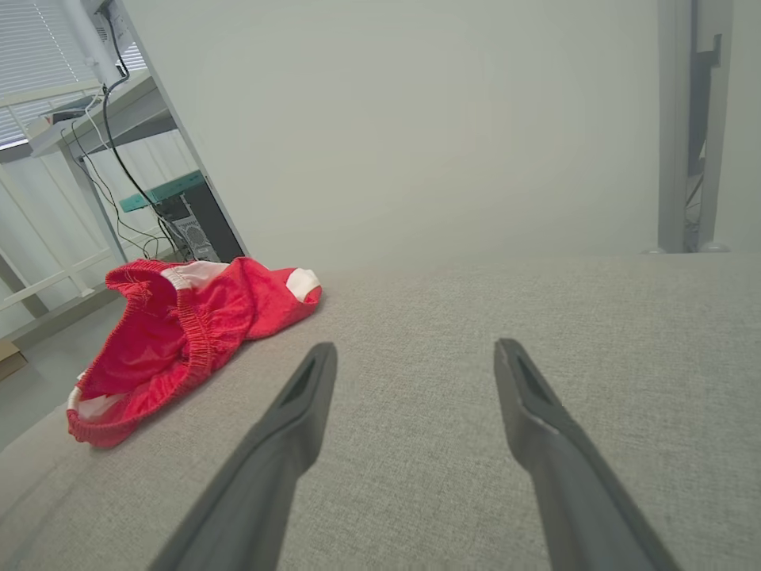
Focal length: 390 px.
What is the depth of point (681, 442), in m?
0.16
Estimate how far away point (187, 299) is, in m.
0.36
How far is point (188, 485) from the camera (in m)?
0.23
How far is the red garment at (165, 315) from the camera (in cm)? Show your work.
Actual size ≈ 12.5 cm
Endpoints: (130, 262), (208, 378)
Size in the image = √((208 − 130)² + (378 − 262)²) = 140 px
Distance from the camera = focal length × actual size / size in the image = 390 × 12.5 / 140 = 34.8 cm
